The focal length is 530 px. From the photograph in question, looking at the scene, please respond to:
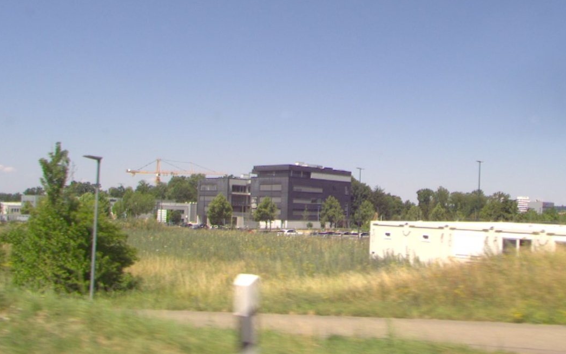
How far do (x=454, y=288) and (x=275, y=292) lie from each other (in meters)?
6.85

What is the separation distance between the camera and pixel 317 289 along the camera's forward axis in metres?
17.3

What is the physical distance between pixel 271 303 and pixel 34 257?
11229 mm

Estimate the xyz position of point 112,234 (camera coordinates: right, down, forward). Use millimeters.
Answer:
(-6761, 2220, 21983)

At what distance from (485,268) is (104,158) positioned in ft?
44.4

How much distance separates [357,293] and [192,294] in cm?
696

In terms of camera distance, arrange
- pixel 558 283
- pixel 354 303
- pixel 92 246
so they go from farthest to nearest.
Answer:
pixel 92 246 → pixel 354 303 → pixel 558 283

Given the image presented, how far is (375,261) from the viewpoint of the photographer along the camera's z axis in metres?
31.6

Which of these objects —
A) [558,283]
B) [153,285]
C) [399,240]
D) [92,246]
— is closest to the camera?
[558,283]

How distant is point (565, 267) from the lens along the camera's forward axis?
14301 millimetres

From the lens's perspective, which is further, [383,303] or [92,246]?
[92,246]

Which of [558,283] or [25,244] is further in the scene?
[25,244]

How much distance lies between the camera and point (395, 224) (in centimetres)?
3512

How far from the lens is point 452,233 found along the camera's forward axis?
32.0 meters

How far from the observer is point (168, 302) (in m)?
18.3

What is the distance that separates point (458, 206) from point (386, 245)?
142 ft

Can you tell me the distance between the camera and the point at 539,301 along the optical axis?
39.8ft

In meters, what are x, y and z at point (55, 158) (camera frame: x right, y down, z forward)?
(-8.89, -0.67, 22.06)

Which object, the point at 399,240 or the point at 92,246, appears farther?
the point at 399,240

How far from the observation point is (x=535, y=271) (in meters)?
13.4

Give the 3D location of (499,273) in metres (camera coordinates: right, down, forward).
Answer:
(6.31, 2.69, 14.85)

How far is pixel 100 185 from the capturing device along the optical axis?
64.8 ft

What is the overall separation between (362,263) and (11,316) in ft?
80.9
